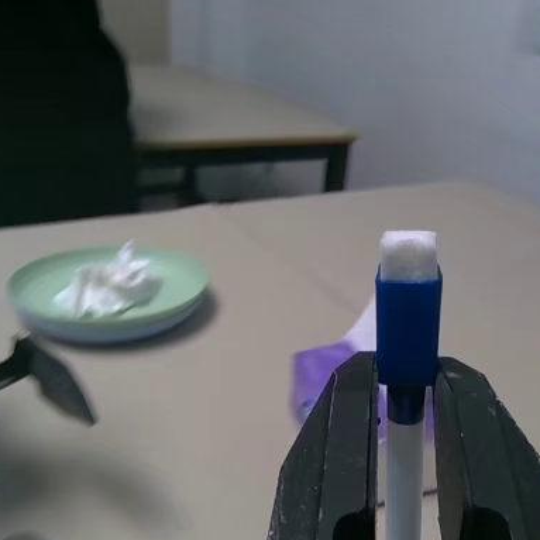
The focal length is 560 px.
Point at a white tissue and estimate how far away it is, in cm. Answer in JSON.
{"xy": [109, 288], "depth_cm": 54.6}
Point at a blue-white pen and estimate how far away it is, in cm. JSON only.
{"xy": [410, 281], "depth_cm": 10.6}
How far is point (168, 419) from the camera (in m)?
0.45
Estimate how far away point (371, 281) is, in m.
0.73
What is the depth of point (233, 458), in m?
0.42
